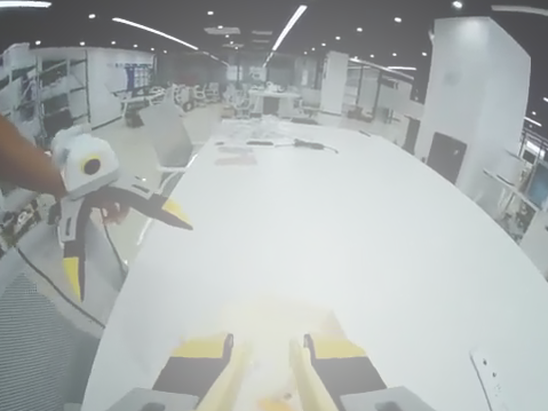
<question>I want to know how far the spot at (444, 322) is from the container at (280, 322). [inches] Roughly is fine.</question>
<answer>That's roughly 12 inches.</answer>
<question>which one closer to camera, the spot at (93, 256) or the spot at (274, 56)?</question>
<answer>The spot at (93, 256) sits closer.</answer>
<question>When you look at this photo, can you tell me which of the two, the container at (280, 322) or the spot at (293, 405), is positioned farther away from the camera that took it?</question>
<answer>The more distant is the container at (280, 322).</answer>
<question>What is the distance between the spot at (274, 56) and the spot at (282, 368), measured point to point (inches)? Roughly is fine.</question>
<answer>They're about 276 inches apart.</answer>
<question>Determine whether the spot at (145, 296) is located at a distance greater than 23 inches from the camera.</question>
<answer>No.</answer>
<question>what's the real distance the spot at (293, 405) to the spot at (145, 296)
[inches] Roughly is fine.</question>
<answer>approx 11 inches</answer>
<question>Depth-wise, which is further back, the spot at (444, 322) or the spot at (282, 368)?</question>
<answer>I'd go with the spot at (444, 322).</answer>
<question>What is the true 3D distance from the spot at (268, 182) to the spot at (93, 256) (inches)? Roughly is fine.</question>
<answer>Looks like 20 inches.</answer>
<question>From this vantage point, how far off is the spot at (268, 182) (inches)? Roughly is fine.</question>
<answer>The spot at (268, 182) sits about 28 inches away.</answer>
